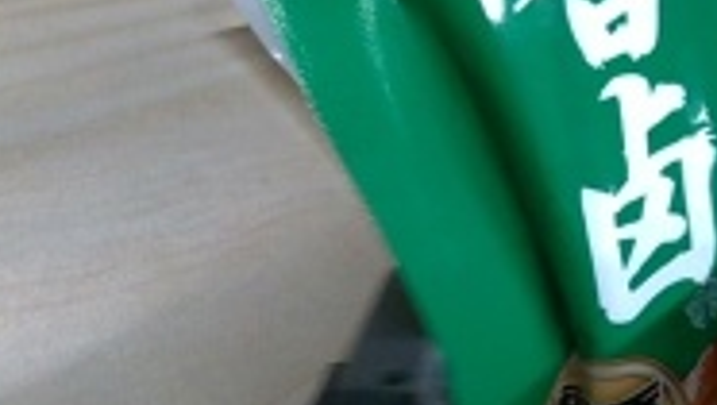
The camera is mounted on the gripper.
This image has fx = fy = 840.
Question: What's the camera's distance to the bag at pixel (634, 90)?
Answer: 3.2 in

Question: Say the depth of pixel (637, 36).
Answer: 3.2 in

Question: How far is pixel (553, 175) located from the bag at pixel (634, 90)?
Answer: 0.5 in

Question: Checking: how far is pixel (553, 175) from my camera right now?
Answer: 3.1 in

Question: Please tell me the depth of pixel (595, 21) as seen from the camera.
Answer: 3.1 in

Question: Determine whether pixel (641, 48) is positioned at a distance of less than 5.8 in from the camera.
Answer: yes

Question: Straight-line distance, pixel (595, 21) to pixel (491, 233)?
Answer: 0.9 in

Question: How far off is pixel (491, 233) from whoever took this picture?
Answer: 3.2 in

